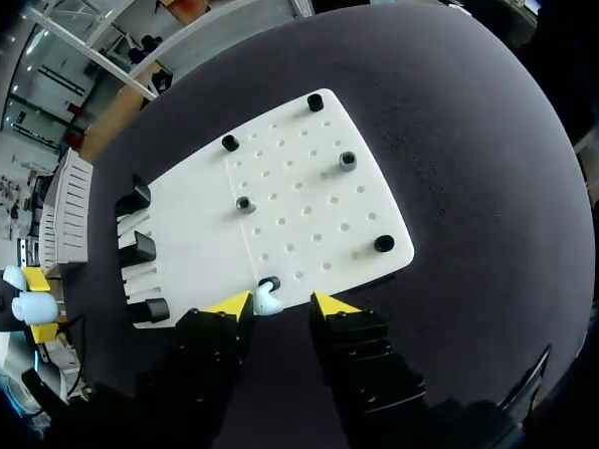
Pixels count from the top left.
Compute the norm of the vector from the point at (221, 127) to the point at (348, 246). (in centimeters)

Best guess: 16.8 centimeters.

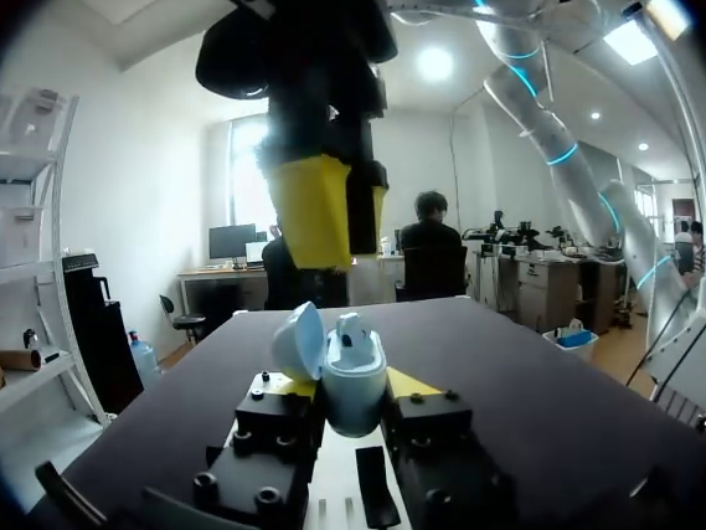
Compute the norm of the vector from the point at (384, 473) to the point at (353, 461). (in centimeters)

Best guess: 4.9 centimeters.

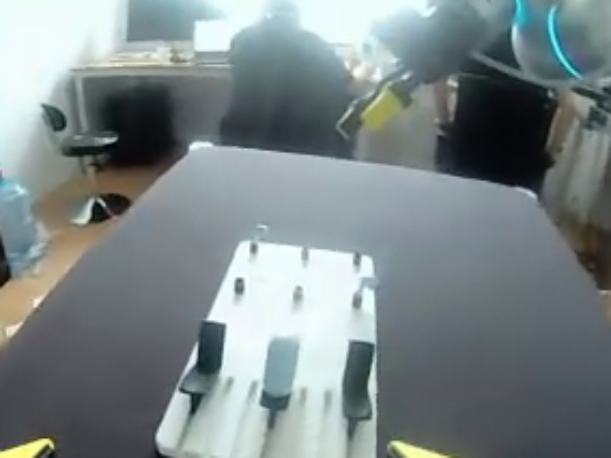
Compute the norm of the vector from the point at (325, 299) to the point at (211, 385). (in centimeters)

Best guess: 16.0 centimeters.

